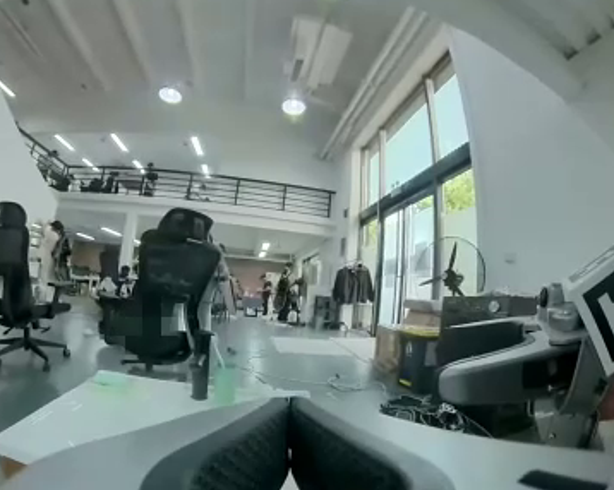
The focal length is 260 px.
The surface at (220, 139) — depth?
728 cm
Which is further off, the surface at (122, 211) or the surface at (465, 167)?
the surface at (122, 211)
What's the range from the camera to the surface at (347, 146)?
737 cm
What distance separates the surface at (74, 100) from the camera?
572 cm
